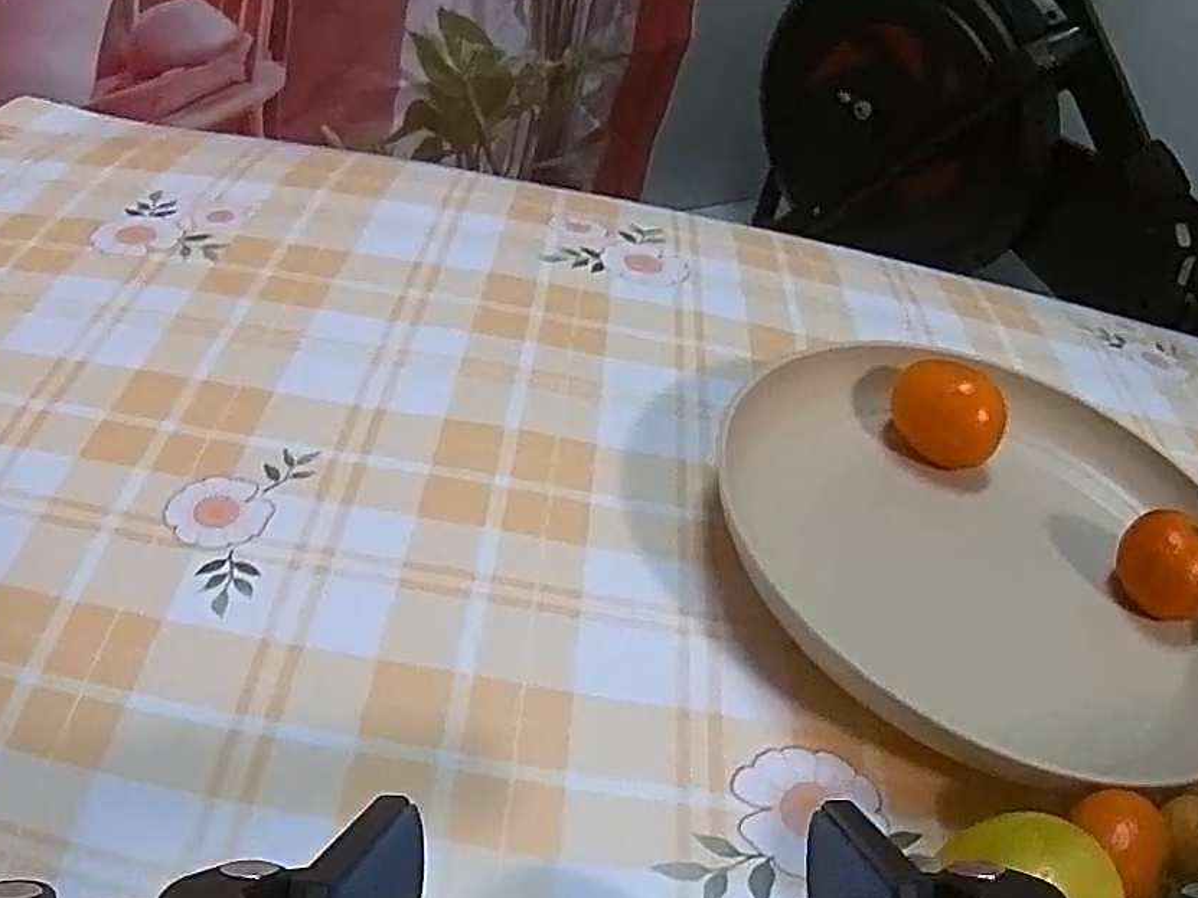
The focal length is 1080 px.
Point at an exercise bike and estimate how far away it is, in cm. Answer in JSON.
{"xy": [916, 75], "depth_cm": 127.1}
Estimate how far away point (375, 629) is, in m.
0.27
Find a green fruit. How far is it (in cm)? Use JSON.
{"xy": [1051, 849], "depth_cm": 19.9}
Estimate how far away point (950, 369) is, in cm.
35.0
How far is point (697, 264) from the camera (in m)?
0.46
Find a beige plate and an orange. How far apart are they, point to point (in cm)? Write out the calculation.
Beige plate: pixel (956, 601), depth ~ 31.1 cm
Orange: pixel (947, 414), depth ~ 34.7 cm
Difference across the image ~ 6.2 cm
Depth difference = 34.7 - 31.1 = 3.6 cm
Straight-line distance = sqrt(difference across the image**2 + depth difference**2) = sqrt(6.2**2 + 3.6**2) = 7.2 cm
